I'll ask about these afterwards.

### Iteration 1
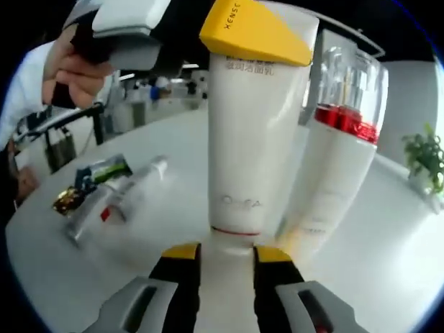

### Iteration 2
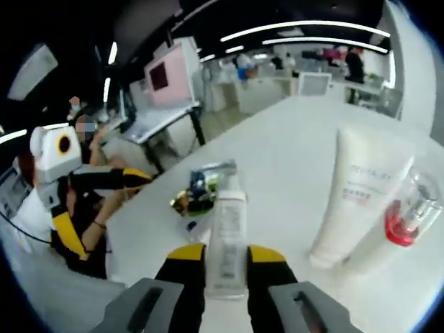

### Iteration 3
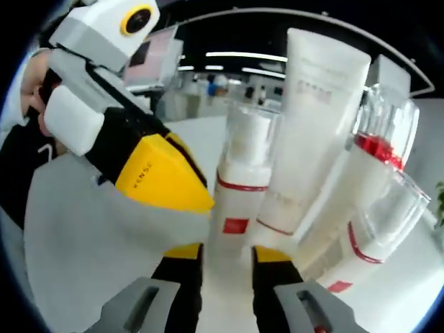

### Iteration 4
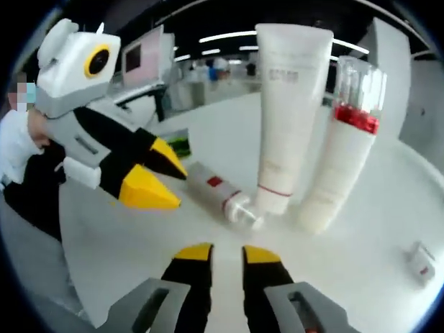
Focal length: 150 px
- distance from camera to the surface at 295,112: 10.0 centimetres.
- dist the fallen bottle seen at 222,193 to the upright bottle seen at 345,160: 11.8 centimetres.
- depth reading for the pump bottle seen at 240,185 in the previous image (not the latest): 7.4 centimetres.
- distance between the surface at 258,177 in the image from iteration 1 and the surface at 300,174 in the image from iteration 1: 3.5 centimetres.
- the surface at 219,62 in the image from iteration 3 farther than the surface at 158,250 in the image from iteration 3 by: 338.9 centimetres.
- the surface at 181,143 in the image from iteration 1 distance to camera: 37.0 centimetres.
